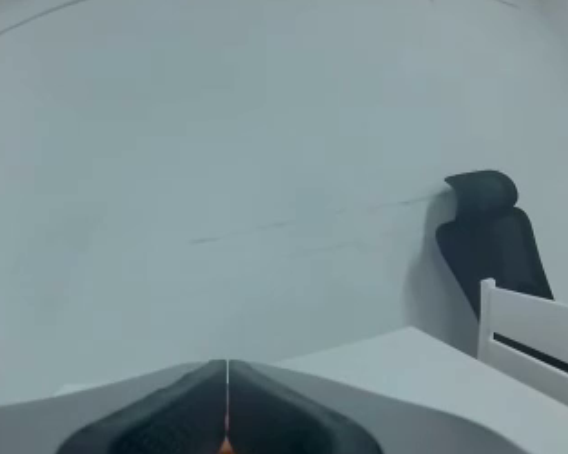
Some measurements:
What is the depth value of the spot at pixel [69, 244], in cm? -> Roughly 72.2 cm.
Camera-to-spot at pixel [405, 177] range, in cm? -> Around 97.1 cm.
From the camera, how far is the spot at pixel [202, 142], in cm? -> Somewhere near 82.1 cm.
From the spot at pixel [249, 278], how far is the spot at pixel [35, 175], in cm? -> They're about 82.4 cm apart.
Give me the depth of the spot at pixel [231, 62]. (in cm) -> Looks like 84.8 cm.
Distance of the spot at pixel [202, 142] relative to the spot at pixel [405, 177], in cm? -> Approximately 72.2 cm.
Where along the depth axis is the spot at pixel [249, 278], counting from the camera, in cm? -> It's 84.1 cm away.
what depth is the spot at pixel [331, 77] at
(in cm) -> It's 92.4 cm away.
